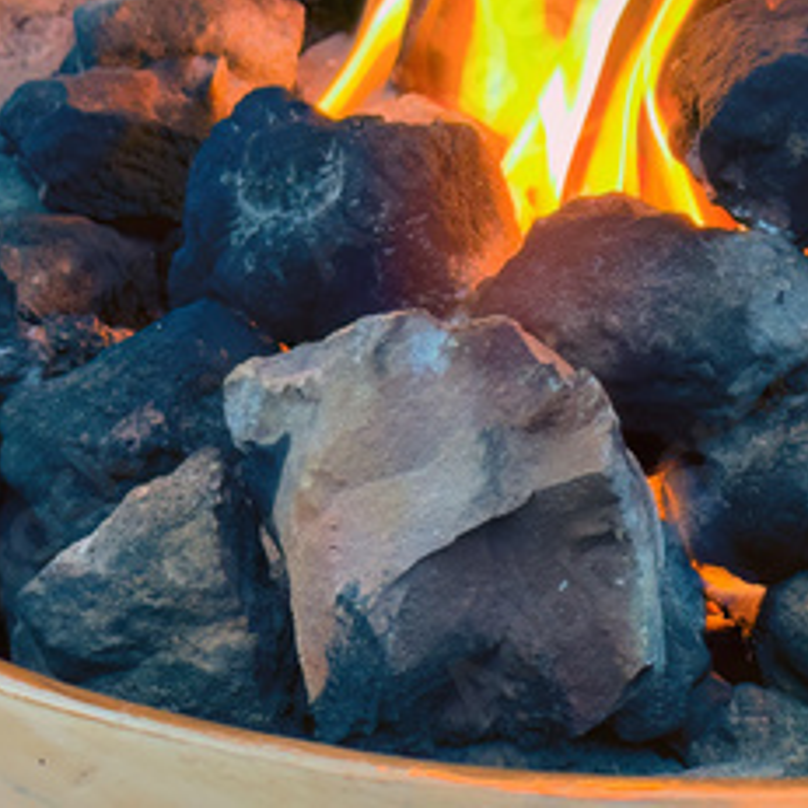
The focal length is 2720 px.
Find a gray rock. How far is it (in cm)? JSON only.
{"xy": [452, 533], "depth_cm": 66.6}
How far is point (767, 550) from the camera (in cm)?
73.6
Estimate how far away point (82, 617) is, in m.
0.693
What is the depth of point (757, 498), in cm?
73.1
